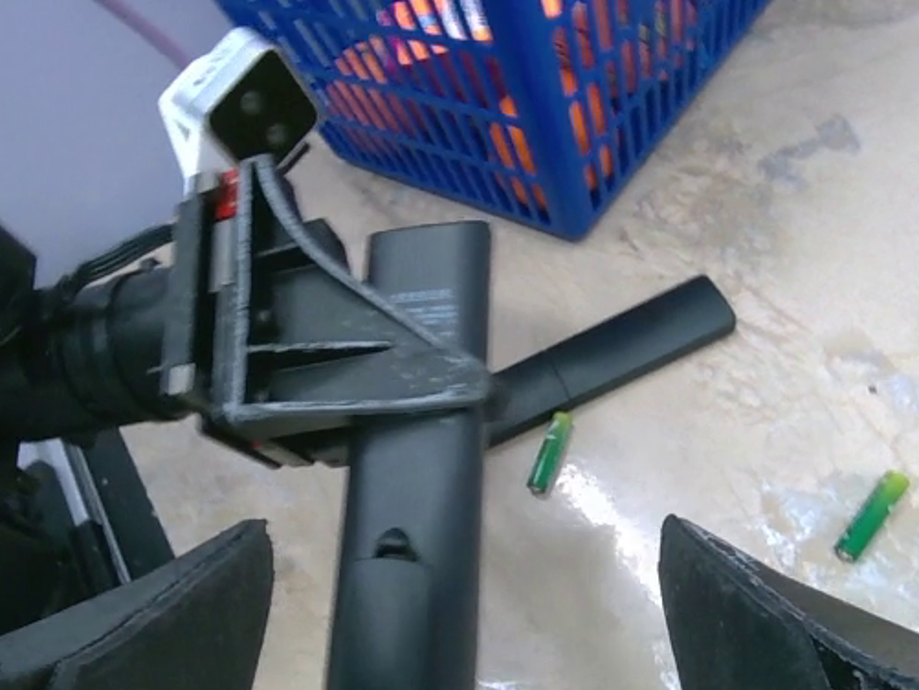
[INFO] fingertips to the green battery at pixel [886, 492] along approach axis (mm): 99
